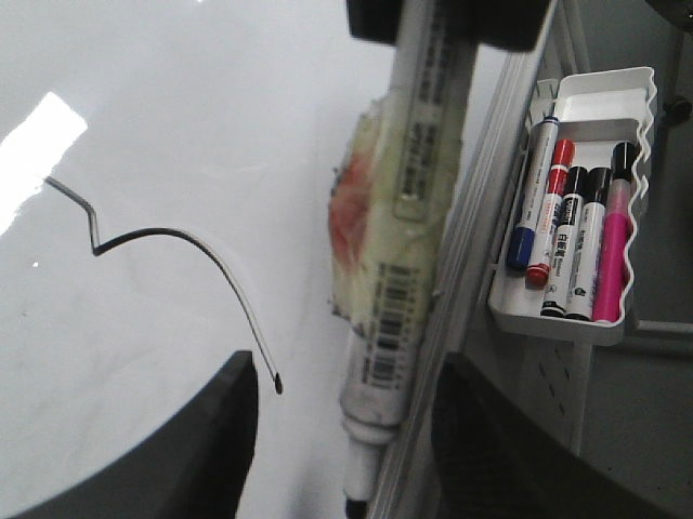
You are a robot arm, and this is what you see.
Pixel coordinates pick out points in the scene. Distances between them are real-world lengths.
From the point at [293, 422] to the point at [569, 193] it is 323 millimeters.
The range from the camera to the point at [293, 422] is 181 millimeters.
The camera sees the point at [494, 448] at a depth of 79 millimeters.
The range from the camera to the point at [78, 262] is 180 millimeters.
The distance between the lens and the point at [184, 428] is 80 millimeters.
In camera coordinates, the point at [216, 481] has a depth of 84 millimeters.
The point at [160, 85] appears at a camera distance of 218 millimeters.
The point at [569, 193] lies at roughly 421 millimeters from the camera.
